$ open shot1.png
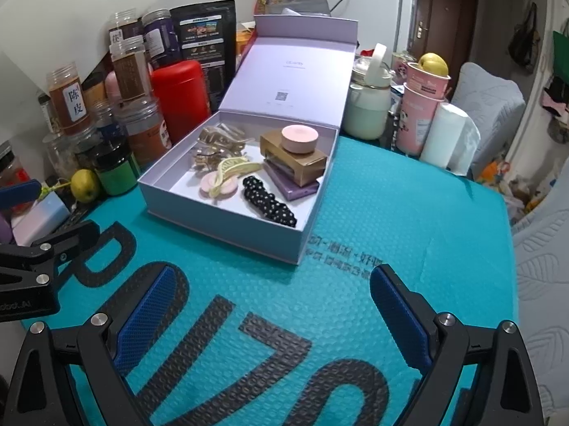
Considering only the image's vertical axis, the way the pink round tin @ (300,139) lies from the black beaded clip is up.
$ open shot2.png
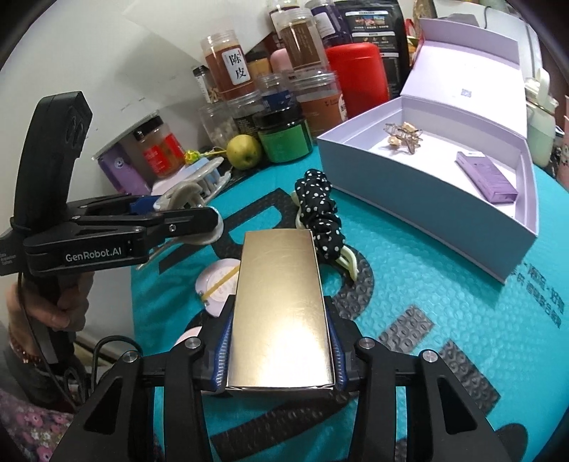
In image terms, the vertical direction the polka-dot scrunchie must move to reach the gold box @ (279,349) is down.
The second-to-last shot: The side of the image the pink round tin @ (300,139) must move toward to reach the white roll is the right.
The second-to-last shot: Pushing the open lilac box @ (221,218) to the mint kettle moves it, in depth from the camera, farther
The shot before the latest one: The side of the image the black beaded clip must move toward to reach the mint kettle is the right.
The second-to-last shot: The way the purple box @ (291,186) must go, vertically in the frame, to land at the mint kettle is up.
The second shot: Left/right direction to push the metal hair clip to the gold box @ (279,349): left.
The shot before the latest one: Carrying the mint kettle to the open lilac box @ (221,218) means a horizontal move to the left in the frame.
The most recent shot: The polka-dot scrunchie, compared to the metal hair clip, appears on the left side in the image.
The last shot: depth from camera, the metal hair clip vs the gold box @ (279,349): farther
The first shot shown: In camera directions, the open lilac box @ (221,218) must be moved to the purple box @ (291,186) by 8.0 cm right, 3.7 cm up and 7.3 cm forward.
